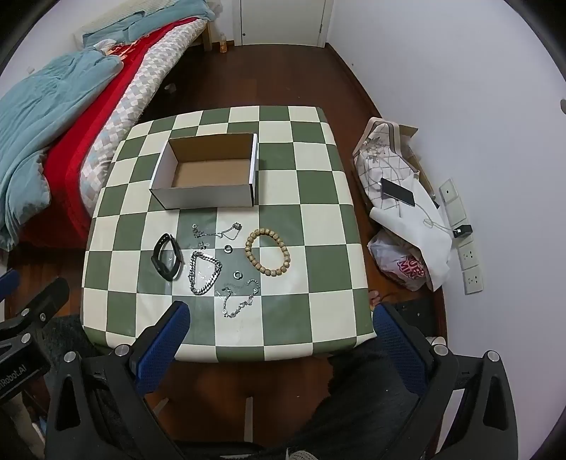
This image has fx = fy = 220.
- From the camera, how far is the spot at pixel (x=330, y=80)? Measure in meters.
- 1.287 m
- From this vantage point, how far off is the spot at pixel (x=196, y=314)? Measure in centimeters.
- 30.9 cm
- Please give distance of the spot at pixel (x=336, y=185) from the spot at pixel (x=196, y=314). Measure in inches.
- 13.5 in
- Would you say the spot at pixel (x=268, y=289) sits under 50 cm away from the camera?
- yes
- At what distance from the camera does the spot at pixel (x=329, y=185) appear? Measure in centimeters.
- 40.6 cm
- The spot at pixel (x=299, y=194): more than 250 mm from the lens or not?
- yes
